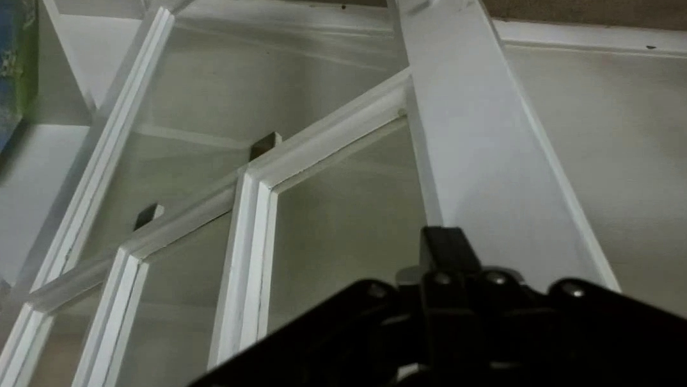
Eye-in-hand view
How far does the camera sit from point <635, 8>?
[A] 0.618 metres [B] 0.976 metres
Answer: B
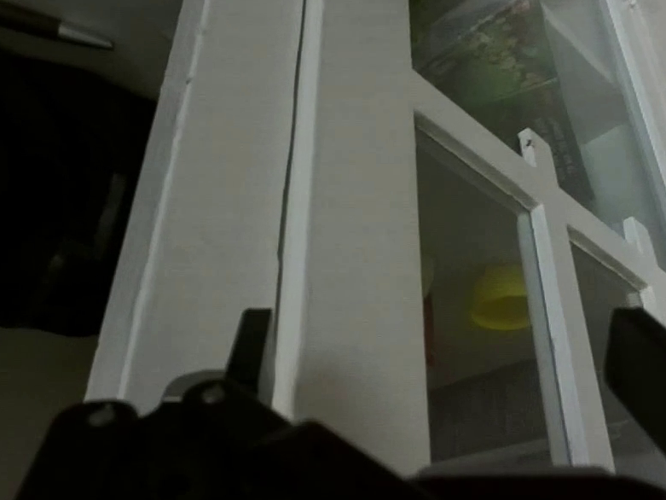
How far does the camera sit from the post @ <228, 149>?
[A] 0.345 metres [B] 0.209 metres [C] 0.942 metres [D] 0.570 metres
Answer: B
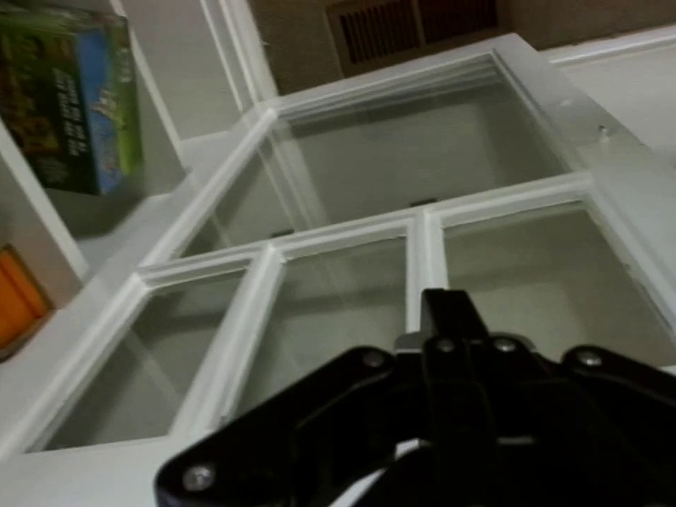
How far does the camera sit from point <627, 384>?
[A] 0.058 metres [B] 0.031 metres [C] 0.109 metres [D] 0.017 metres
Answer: C
